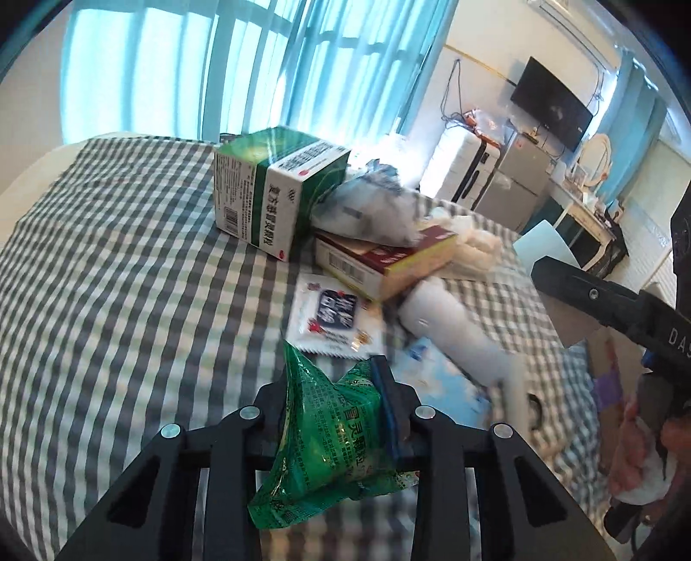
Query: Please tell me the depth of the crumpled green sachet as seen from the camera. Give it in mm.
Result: approx. 75 mm
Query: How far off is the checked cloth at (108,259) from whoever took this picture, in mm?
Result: approx. 167 mm
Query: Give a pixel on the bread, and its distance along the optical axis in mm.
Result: not in view
